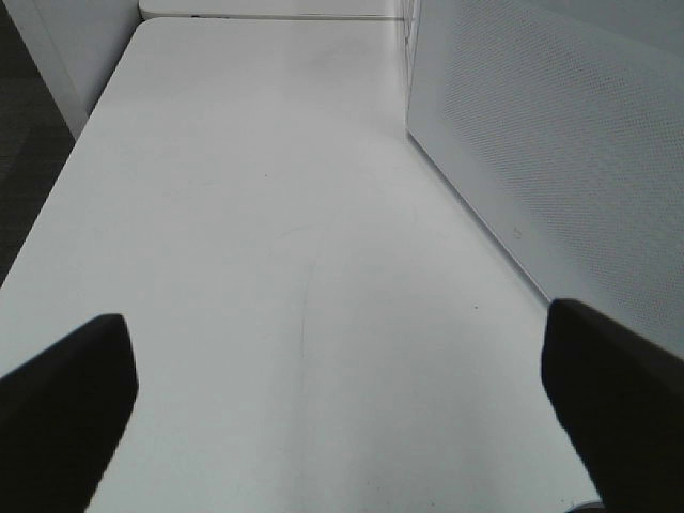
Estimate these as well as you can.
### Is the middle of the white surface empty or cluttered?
empty

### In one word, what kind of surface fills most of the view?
table

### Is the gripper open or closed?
wide open

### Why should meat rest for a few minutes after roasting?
Resting lets the juices settle back into the meat, so it stays moist when cut.

### I'm wondering how far the bare white table at x=266, y=215 is from the white perforated panel at x=557, y=149. In meters, please.
About 0.257 metres.

### Depth-wise, the point at x=456, y=126 or the white perforated panel at x=557, y=149: which comes first?
Going with the white perforated panel at x=557, y=149.

